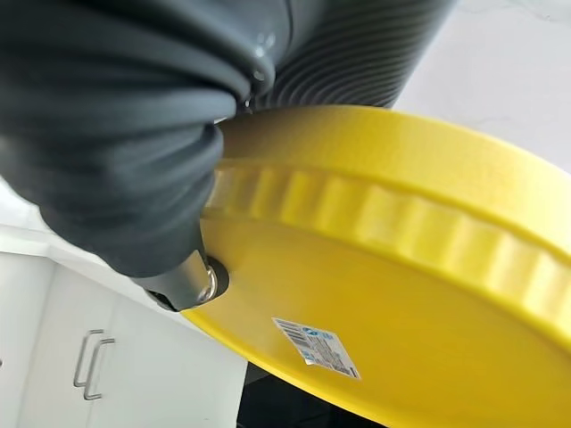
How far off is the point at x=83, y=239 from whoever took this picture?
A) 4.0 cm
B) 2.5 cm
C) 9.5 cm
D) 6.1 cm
D

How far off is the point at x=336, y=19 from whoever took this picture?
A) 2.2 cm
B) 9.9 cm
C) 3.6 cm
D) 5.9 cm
D

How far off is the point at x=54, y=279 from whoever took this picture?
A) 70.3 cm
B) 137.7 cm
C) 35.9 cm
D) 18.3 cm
A

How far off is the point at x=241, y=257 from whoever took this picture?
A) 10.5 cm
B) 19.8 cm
A

